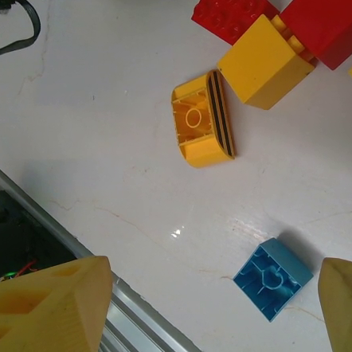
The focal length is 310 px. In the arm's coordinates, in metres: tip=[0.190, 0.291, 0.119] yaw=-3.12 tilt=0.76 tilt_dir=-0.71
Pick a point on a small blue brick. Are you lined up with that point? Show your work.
Small blue brick: at (272, 278)
Going straight down, the gripper lands at: (321, 220)
Offset right in the image ≈ -0.026 m
Offset up in the image ≈ -0.035 m
Image right, in the arm's axes = (cos(yaw), sin(yaw)) = (cos(-3.12), sin(-3.12)) = (-1.000, -0.022)
Image up, in the arm's axes = (-sin(yaw), cos(yaw)) = (0.022, -1.000)
Move = offset right × image right + offset up × image up = -0.026 × (-1.000, -0.022) + (-0.035) × (0.022, -1.000) = (0.025, 0.036) m
Target = tip + move = (0.190, 0.291) + (0.025, 0.036) = (0.215, 0.327) m
Distance to move = √(0.025² + 0.036²) = 0.044 m
Lined up (within 0.02 m)? 0.044 ≥ 0.02, so no
